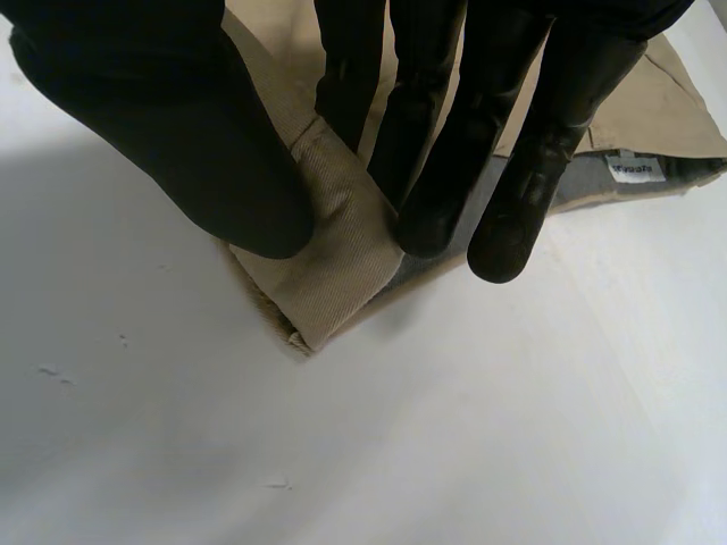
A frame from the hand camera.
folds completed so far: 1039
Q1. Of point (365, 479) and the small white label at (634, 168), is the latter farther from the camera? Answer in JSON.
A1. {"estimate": true}

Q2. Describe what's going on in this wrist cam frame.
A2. A black robotic hand reaches in from the top of the frame, with its fingers over the corner of a tan fabric item. The fabric has a dark grey inner side and lies on a white surface with a few small scuff marks.

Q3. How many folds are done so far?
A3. 1039 folds

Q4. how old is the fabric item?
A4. Can't tell its age from a photo.

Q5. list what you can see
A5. Black gripper fingers, a tan and grey cloth item, a small white tag and a scuffed white surface.

